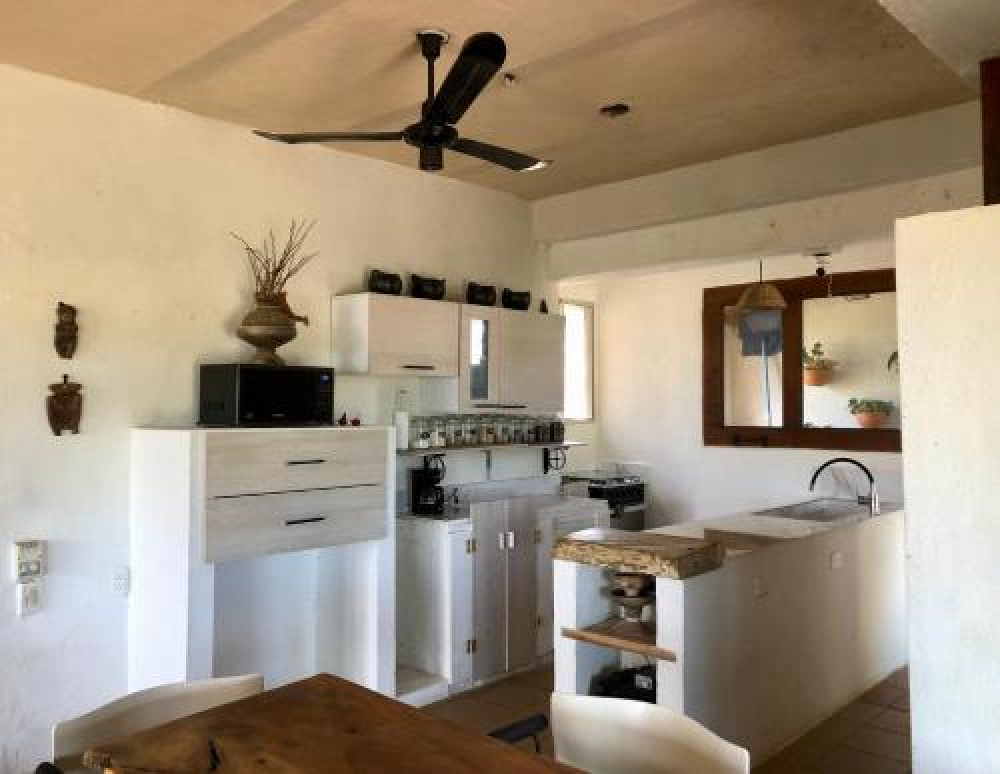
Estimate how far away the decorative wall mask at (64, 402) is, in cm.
328.7
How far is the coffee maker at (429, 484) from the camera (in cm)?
455.1
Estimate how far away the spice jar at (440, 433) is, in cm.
458.2
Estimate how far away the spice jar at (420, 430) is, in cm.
452.3
